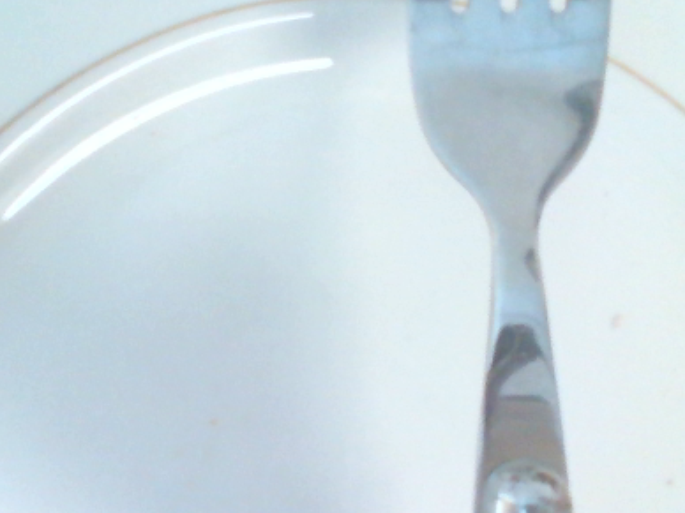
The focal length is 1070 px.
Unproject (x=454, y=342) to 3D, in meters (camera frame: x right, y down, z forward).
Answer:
(0.018, 0.014, 0.173)

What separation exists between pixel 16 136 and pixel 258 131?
0.036 m

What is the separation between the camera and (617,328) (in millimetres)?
180

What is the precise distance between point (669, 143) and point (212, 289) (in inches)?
3.05

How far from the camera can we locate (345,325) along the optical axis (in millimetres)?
168

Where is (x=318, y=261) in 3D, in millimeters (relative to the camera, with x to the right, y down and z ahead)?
(-4, 1, 167)

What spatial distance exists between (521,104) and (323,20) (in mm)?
32

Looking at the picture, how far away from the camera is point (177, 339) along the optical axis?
0.161 metres

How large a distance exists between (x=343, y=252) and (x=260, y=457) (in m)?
0.034

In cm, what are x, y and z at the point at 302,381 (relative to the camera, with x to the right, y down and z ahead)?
(-0.6, 2.0, 16.6)

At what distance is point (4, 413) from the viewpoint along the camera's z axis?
0.154 m

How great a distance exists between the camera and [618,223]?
0.180 meters

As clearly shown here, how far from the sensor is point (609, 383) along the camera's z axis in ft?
0.585

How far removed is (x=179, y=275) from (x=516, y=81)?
2.30 inches

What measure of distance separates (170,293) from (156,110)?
0.092 feet

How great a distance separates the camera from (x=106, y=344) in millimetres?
158

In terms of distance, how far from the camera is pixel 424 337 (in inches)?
6.76

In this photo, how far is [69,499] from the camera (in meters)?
0.156
